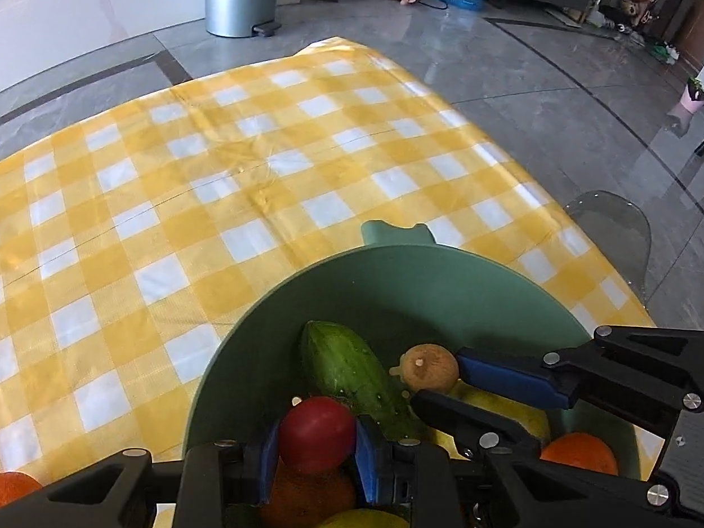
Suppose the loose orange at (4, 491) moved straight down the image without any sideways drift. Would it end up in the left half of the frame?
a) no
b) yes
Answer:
b) yes
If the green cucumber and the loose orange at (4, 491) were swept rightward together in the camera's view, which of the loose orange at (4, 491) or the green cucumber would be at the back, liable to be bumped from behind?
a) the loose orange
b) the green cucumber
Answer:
a) the loose orange
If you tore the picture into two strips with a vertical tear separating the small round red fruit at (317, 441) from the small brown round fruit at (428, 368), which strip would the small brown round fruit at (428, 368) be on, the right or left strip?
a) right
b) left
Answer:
a) right
